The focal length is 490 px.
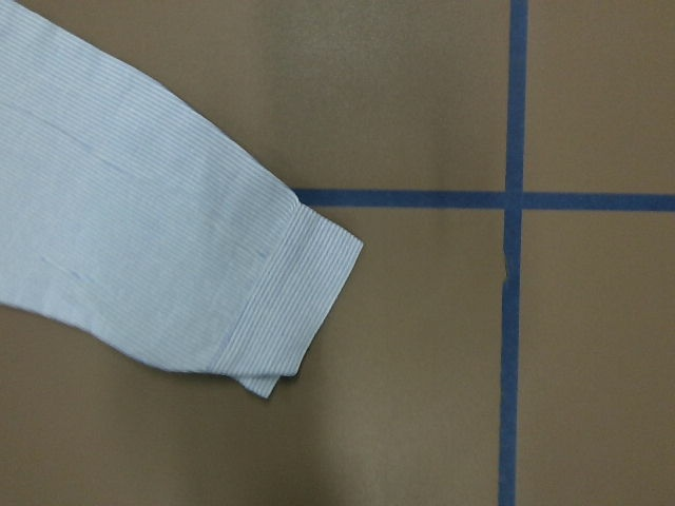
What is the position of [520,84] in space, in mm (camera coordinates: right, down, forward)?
(103, -94, 276)

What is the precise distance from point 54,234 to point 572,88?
12.04 inches

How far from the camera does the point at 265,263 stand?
27.5cm

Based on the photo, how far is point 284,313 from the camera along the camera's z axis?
27.4 cm

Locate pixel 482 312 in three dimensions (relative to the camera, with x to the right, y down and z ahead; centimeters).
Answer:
(8.2, 3.5, 27.8)

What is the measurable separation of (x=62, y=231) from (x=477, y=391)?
25.4 cm

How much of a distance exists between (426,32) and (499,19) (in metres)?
0.04

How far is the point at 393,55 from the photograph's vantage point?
27.6 centimetres

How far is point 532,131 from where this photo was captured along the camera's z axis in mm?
276

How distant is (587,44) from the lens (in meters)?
0.28

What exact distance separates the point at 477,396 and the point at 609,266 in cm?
10.6

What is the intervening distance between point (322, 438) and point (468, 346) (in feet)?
0.33

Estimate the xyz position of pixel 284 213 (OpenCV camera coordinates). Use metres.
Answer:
(-0.031, -0.021, 0.274)

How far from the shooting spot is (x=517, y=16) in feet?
0.90

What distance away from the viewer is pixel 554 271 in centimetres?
27.7

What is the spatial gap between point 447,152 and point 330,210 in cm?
7.4

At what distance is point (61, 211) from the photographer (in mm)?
278

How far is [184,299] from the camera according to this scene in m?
0.28
